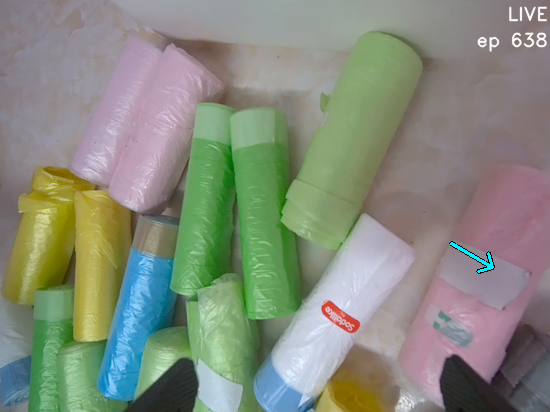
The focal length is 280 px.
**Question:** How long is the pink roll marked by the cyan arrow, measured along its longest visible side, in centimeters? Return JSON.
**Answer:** {"value_cm": 13}

